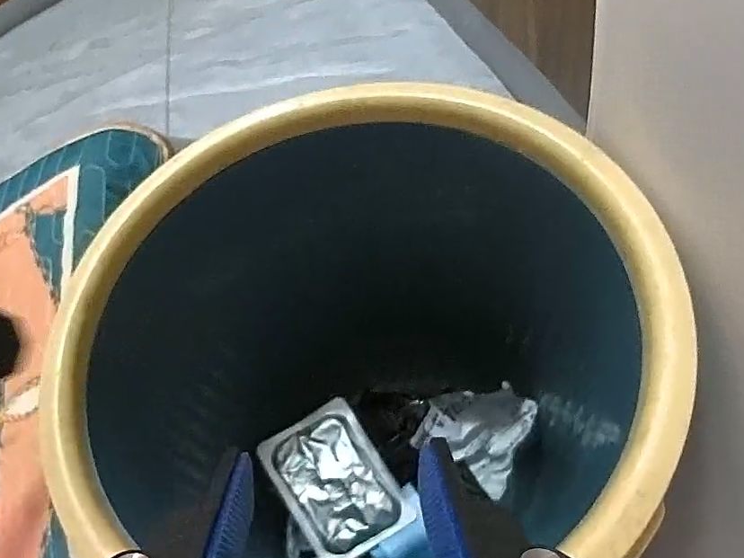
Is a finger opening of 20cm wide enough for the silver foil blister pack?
Yes.
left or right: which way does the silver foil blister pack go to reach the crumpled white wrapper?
Right.
